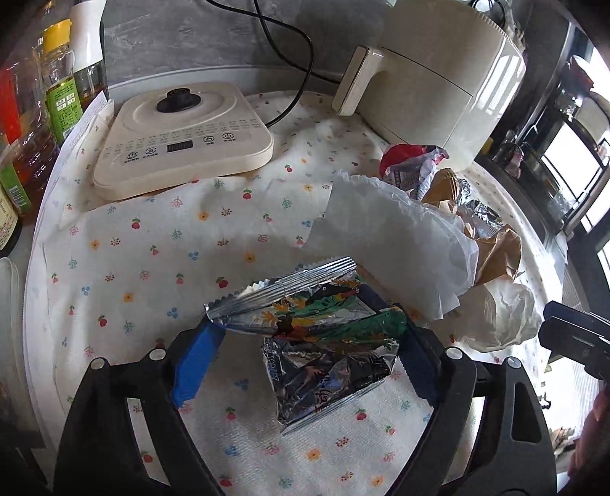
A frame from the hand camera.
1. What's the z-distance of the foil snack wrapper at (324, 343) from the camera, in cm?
Approx. 8.9 cm
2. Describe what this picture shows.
A robot gripper holds a crumpled shiny wrapper over a patterned cloth, with a white appliance with buttons, bottles and a pile of crumpled wrappers and paper around it.
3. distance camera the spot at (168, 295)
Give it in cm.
Approx. 12.4 cm
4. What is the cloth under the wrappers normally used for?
It is used to cover and protect a table or counter surface.
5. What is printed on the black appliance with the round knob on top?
The appliance is white, not black; it has small markings and buttons.
